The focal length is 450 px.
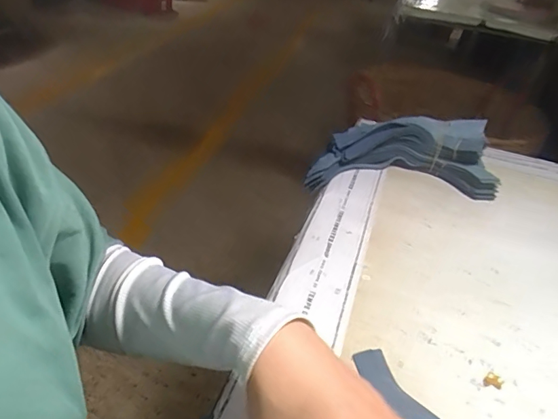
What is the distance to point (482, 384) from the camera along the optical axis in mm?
348

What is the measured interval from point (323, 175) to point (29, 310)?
1.377 feet

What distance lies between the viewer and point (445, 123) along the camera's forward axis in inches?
24.02

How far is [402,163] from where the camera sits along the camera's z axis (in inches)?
23.86

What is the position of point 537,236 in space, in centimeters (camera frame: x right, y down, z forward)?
(30.9, 3.3, 53.4)

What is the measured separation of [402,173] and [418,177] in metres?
0.021

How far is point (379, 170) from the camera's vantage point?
0.603 meters

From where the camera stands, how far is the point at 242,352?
0.793 feet

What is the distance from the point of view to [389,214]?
0.526 metres

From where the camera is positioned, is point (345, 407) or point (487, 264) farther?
point (487, 264)

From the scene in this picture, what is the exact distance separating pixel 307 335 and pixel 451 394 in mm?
154

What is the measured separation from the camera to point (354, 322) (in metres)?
0.386

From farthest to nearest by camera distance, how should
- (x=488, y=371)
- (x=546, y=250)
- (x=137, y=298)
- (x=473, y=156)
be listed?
(x=473, y=156), (x=546, y=250), (x=488, y=371), (x=137, y=298)

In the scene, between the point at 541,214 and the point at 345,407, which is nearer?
the point at 345,407

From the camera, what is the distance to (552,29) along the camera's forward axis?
178.1 cm

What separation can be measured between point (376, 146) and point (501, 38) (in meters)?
1.651

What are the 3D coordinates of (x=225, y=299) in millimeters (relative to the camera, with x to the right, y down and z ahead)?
(-33, 56, 279)

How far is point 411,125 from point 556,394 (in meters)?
0.343

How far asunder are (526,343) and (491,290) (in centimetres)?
6.5

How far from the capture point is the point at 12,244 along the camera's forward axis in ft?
0.683

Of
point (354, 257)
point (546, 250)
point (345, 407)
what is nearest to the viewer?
point (345, 407)

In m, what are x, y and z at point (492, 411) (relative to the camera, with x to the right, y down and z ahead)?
(0.159, 0.150, 0.331)
